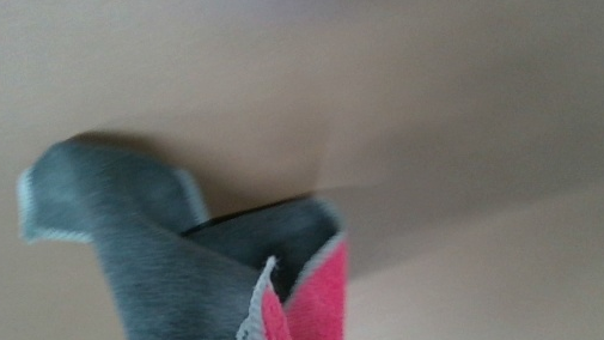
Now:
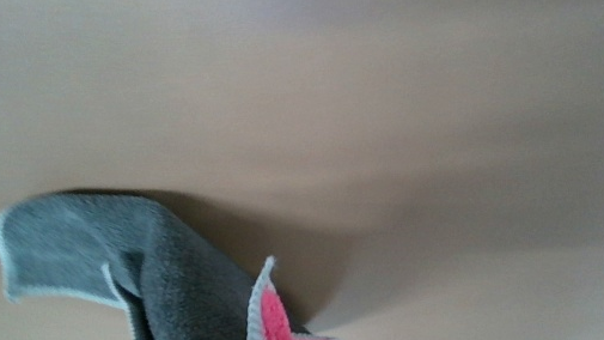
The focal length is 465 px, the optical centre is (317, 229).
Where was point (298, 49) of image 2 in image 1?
out of view
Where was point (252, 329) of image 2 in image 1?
moved
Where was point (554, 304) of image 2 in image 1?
out of view
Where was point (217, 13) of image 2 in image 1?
out of view
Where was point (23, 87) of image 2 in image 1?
out of view
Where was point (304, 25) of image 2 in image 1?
out of view
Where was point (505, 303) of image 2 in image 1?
out of view
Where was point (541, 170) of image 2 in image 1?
out of view
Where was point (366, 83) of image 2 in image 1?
out of view
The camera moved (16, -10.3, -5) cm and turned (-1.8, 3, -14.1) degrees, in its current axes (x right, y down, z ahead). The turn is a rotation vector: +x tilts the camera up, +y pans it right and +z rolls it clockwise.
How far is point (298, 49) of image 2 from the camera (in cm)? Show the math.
Same point in image 1: out of view, so can't triangulate
Depth ≈ 18.7 cm
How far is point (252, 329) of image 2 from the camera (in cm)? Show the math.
Same point in image 1: it moved, so can't triangulate
Depth ≈ 14.2 cm
